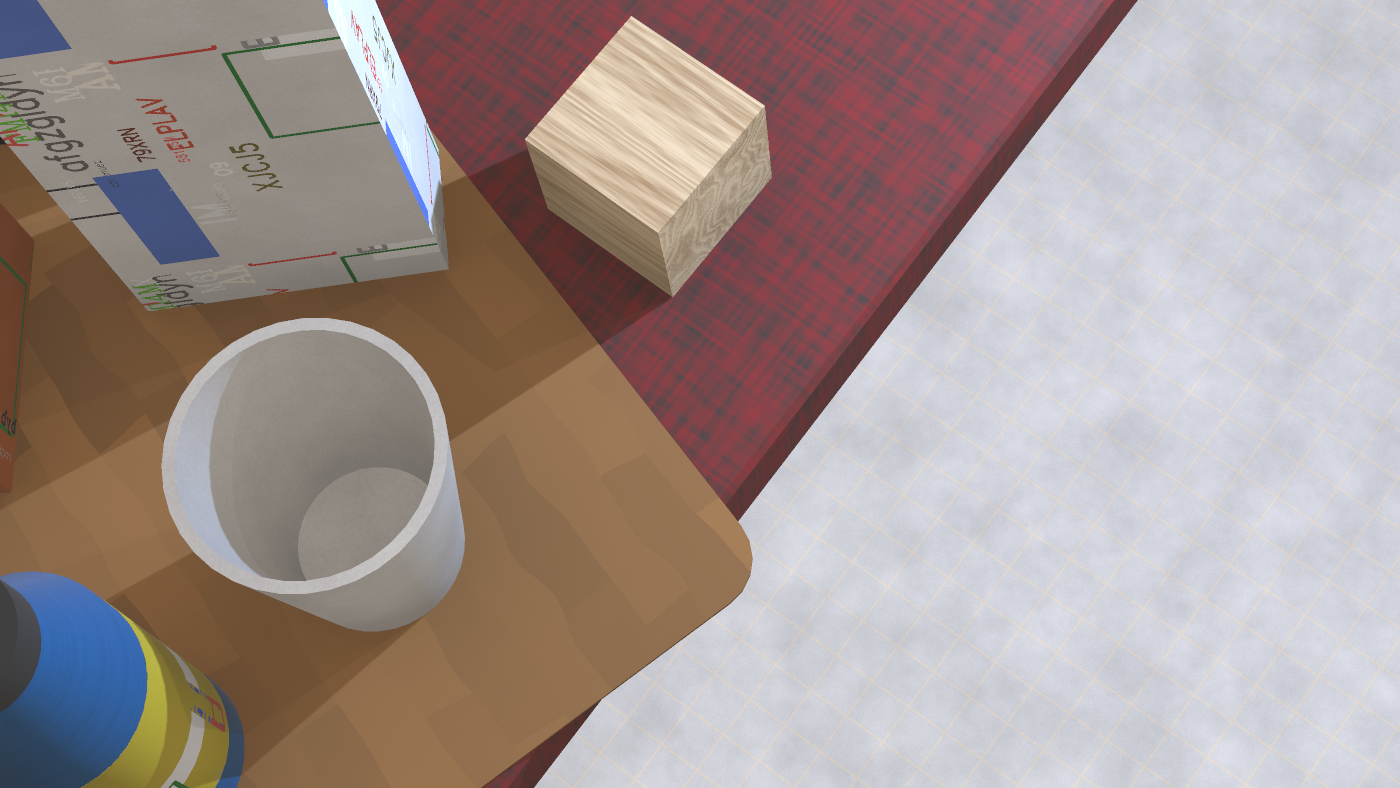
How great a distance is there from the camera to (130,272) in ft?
1.884

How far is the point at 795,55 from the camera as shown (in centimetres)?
61.3

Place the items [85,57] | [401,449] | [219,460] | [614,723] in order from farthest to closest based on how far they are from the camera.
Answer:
[614,723], [401,449], [219,460], [85,57]

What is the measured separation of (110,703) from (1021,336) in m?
1.116

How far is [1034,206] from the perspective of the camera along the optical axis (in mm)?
1553

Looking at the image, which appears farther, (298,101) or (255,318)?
(255,318)

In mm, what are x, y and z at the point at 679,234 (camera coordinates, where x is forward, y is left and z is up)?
(565, 5, 41)

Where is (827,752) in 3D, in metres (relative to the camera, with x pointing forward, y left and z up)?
(1.438, -0.083, -0.233)

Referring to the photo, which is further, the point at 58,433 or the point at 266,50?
the point at 58,433

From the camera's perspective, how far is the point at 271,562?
54.5cm

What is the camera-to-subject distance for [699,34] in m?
0.617

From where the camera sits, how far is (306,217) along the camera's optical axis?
556 mm

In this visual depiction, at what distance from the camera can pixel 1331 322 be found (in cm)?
150.9

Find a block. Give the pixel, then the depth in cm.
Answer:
(651, 155), 55.8 cm

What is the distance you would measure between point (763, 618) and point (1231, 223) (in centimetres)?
42.7

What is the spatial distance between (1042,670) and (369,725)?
94.3 centimetres

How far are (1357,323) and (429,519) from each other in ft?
3.721

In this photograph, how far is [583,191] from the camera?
565 mm
